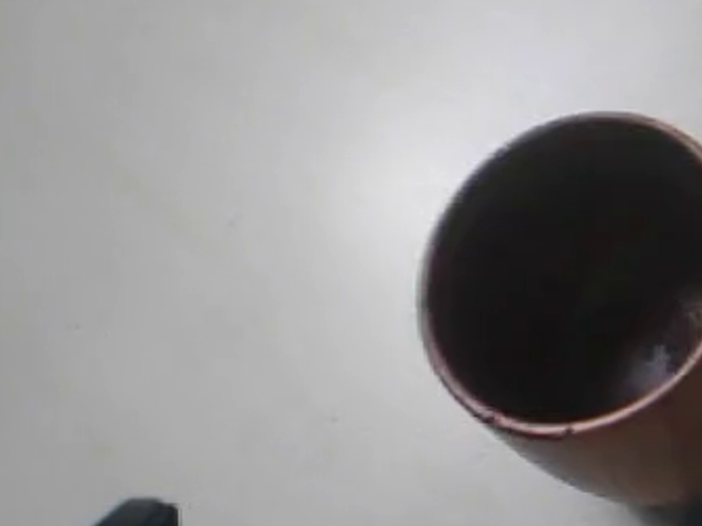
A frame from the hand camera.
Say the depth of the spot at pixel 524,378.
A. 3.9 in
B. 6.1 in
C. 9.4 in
C
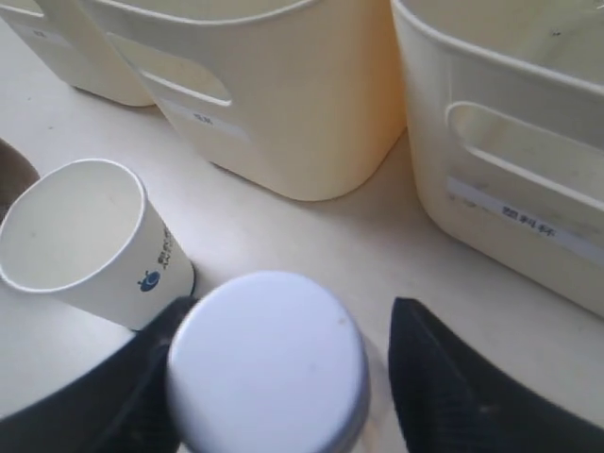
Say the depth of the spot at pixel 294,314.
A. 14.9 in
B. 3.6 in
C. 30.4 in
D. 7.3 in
B
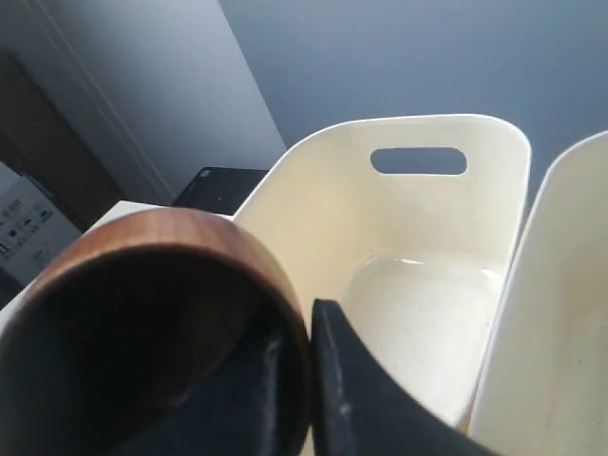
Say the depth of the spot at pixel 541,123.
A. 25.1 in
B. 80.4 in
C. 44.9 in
A
